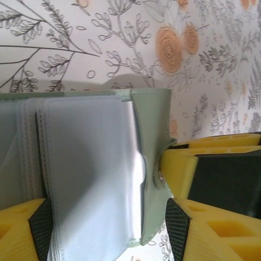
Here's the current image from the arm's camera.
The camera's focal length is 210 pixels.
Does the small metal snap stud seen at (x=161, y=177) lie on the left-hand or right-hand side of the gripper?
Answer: right
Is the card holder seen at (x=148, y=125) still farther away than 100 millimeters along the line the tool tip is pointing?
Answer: no
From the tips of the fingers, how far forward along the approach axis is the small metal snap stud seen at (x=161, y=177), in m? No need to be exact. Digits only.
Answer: 0.06
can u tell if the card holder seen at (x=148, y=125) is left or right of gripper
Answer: right
